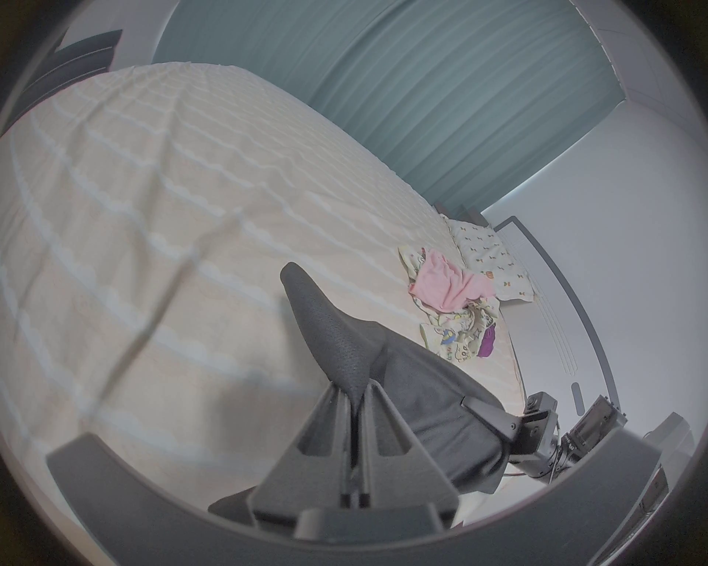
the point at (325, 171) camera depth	44 cm
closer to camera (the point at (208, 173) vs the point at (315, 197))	the point at (208, 173)
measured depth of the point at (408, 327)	33 cm
